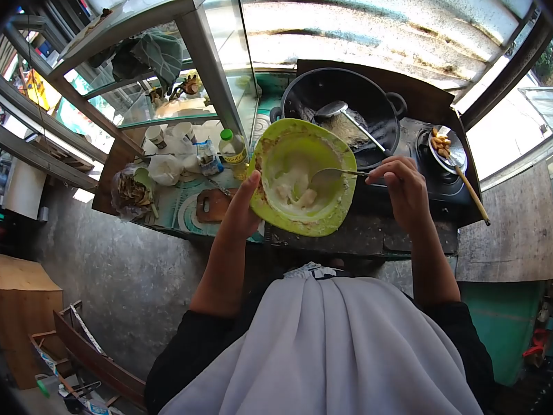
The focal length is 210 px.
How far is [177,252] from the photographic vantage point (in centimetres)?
150.1

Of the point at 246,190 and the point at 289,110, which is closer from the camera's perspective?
the point at 246,190

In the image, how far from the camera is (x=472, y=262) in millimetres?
1264

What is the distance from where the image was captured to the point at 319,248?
676 mm

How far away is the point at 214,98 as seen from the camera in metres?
0.429

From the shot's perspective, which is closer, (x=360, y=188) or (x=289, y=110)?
(x=289, y=110)

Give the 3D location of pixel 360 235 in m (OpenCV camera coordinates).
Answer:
(0.284, 0.095, 0.675)

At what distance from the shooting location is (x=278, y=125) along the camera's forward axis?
305 millimetres

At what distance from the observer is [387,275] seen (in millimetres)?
1411

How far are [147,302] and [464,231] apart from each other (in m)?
3.014

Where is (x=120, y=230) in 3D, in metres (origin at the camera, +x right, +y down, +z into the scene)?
(-1.519, 0.224, 1.647)

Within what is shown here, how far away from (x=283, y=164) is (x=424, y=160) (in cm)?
64.6

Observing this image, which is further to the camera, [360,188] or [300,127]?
[360,188]

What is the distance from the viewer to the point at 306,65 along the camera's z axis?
24.40 inches

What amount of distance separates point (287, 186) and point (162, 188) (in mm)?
642

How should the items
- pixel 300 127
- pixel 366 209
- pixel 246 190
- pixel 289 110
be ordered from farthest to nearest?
1. pixel 366 209
2. pixel 289 110
3. pixel 300 127
4. pixel 246 190

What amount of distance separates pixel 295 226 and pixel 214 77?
1.112 ft

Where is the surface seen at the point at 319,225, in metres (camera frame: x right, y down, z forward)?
(0.065, 0.028, 0.321)

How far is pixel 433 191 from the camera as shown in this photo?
2.214 ft

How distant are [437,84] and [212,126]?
0.984 m

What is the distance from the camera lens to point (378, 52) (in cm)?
52.4

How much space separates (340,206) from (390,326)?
8.02 inches

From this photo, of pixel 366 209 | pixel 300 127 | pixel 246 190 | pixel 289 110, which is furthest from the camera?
pixel 366 209
